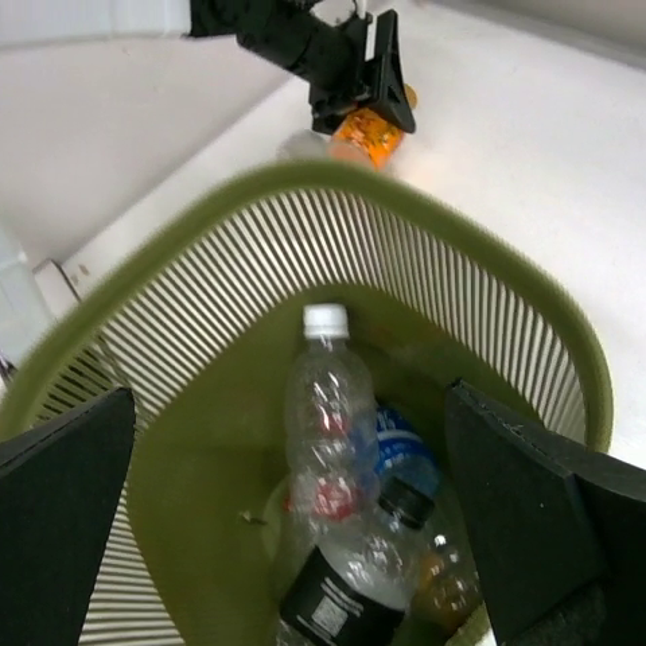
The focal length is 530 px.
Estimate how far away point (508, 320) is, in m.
0.24
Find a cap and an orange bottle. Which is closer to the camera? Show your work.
Cap: at (401, 498), depth ≈ 31.1 cm
Orange bottle: at (365, 137), depth ≈ 60.9 cm
Depths: 31.1 < 60.9
Closer: cap
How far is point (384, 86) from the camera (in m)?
0.53
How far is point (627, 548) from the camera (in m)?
0.06
